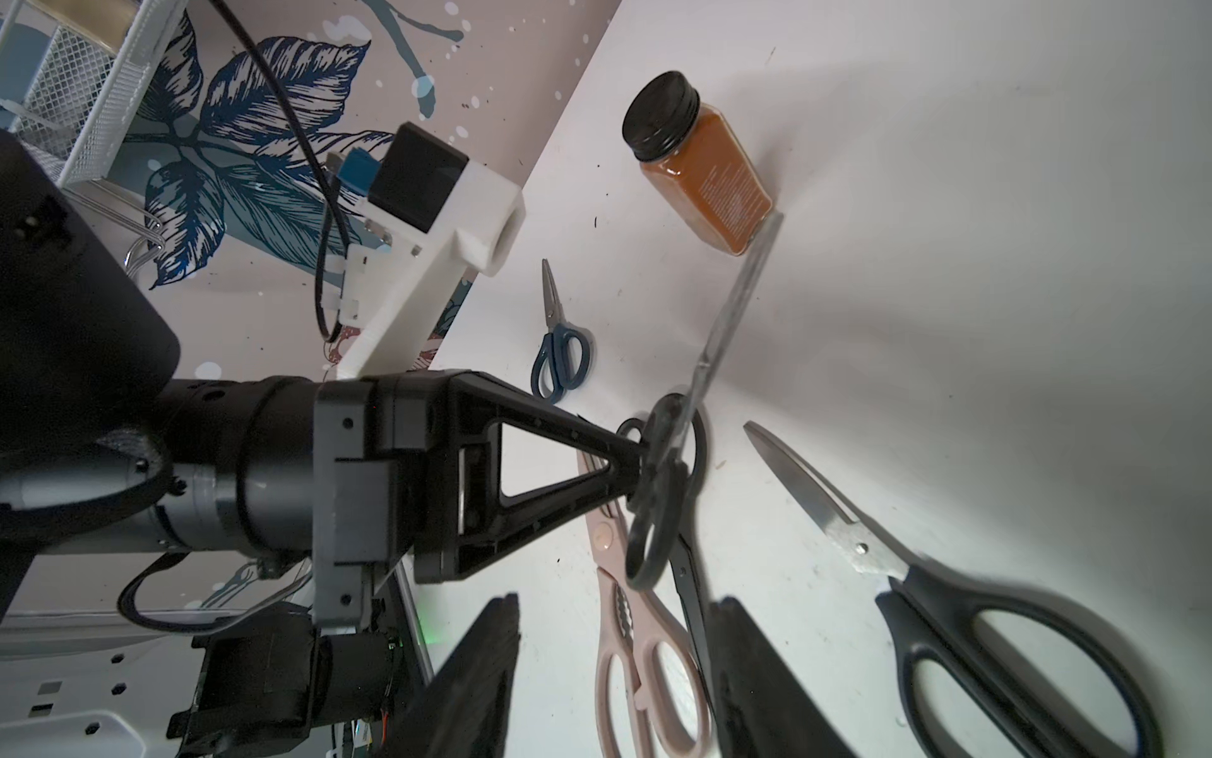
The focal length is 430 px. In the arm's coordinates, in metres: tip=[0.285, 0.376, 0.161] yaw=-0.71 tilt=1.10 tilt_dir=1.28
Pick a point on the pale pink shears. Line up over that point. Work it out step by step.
Pale pink shears: pixel (630, 630)
Where the gripper would land: (806, 621)
Error right in the picture: about -0.102 m
Error up in the picture: about -0.005 m
Picture right, in the arm's axes = (cos(yaw), sin(yaw)) = (cos(-0.71), sin(-0.71)) = (0.758, -0.652)
Picture up, in the arm's axes = (-sin(yaw), cos(yaw)) = (0.652, 0.758)
Move = error right * picture right + error up * picture up = -0.102 * (0.758, -0.652) + (-0.005) * (0.652, 0.758) = (-0.081, 0.063) m
New position = tip + move = (0.285, 0.376) + (-0.081, 0.063) = (0.204, 0.439) m
Distance to move = sqrt((-0.081)^2 + 0.063^2) = 0.103 m
Lined up already (within 0.02 m)? 0.103 >= 0.02, so no
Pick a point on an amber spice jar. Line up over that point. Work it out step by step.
Amber spice jar: pixel (709, 165)
Where the gripper would land: (806, 621)
Error right in the picture: about 0.012 m (measured parallel to the ground, though from here the point appears left of the landing spot)
Error up in the picture: about 0.207 m
Picture right, in the arm's axes = (cos(yaw), sin(yaw)) = (cos(-0.71), sin(-0.71)) = (0.758, -0.652)
Picture up, in the arm's axes = (-sin(yaw), cos(yaw)) = (0.652, 0.758)
Move = error right * picture right + error up * picture up = 0.012 * (0.758, -0.652) + 0.207 * (0.652, 0.758) = (0.144, 0.149) m
New position = tip + move = (0.285, 0.376) + (0.144, 0.149) = (0.429, 0.525) m
Distance to move = sqrt(0.144^2 + 0.149^2) = 0.207 m
Lined up already (within 0.02 m)? 0.207 >= 0.02, so no
